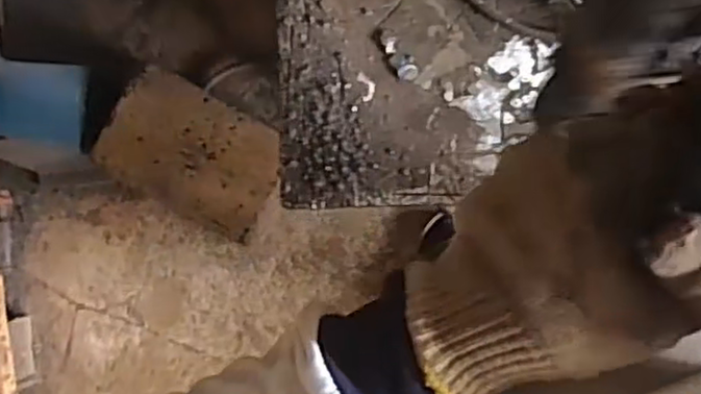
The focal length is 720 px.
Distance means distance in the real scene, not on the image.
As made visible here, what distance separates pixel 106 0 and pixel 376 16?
1.076m

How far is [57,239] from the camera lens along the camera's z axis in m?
1.380

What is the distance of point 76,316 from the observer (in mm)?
1379

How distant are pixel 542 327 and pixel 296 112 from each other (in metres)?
0.204

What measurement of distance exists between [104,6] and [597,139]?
4.150 ft

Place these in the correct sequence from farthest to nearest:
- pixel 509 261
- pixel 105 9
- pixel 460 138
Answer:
pixel 105 9, pixel 460 138, pixel 509 261

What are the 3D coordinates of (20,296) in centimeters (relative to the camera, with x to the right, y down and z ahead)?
(-61.5, 18.6, 138.1)

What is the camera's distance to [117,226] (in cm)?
136.4

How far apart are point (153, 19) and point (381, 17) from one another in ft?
3.392

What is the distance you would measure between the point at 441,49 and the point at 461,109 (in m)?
0.036

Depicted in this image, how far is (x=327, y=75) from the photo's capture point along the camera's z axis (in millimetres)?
409

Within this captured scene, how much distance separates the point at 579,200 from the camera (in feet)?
0.820

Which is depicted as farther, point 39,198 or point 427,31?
point 39,198

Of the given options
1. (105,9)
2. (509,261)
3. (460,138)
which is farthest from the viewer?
(105,9)

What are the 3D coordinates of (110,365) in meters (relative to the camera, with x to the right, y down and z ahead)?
(-0.442, 0.312, 1.360)

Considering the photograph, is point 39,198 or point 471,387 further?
point 39,198

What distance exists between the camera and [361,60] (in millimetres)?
409

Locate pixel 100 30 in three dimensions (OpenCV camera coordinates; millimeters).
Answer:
(-458, -306, 1354)

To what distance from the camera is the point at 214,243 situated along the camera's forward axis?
1.345 metres

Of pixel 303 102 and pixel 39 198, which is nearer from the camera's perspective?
pixel 303 102

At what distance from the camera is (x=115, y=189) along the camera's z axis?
1347 millimetres

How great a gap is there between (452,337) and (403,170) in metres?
0.149

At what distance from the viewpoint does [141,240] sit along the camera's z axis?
4.461ft
